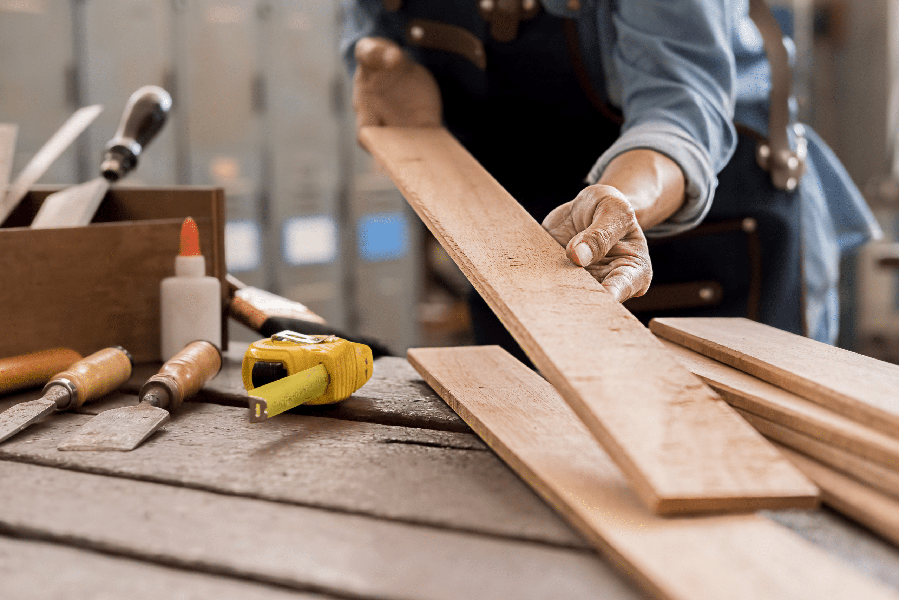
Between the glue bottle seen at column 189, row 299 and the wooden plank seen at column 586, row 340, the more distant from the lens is the glue bottle.
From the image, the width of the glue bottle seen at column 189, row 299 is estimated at 5.7 cm.
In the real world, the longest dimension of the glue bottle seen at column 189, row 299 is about 12.4 cm.
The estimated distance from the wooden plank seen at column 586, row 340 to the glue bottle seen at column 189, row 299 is 43.5 cm.
